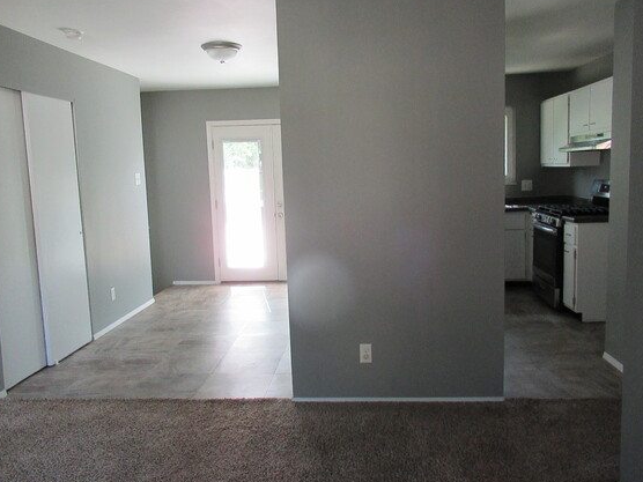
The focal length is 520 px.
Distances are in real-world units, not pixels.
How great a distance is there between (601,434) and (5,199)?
152 inches

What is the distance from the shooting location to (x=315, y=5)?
9.31ft

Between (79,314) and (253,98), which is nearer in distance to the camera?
(79,314)

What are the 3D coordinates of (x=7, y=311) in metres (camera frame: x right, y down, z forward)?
(-2.11, 0.47, 3.49)

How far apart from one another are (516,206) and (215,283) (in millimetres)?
3817

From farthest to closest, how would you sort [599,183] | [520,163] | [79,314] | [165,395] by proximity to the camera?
[520,163] > [599,183] > [79,314] > [165,395]

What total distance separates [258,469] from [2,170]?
2594 mm

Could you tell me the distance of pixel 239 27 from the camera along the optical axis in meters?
3.62

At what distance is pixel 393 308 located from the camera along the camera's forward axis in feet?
9.96

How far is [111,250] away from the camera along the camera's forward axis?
4.87 meters

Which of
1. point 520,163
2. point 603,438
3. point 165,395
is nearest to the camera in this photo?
point 603,438

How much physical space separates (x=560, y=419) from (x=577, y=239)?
2043mm

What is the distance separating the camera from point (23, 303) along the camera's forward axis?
366 centimetres

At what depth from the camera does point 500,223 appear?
2.90 metres

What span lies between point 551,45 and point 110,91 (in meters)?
4.03

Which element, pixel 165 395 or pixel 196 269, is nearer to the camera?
pixel 165 395

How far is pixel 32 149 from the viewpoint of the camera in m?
3.73

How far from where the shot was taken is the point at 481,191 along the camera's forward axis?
2893 mm

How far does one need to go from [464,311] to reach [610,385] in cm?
111

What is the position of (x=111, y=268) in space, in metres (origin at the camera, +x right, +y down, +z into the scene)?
(-1.97, 0.26, 4.86)

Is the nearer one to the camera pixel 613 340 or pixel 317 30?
pixel 317 30

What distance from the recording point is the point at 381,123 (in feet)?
9.51

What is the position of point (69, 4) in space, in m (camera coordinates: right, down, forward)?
(-1.47, -1.39, 3.01)
